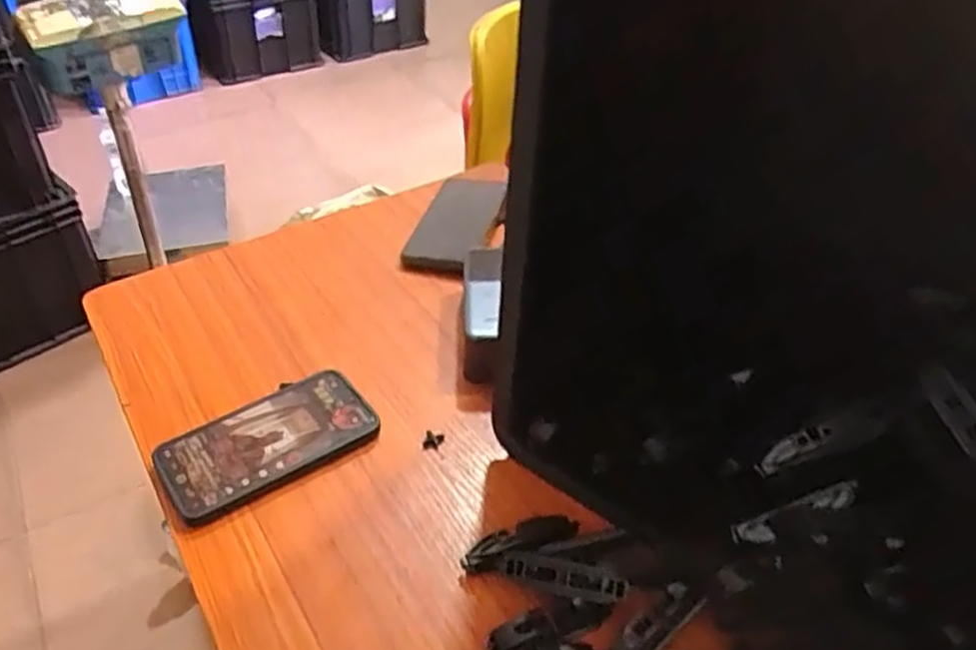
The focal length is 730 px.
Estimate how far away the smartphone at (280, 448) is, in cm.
55.3
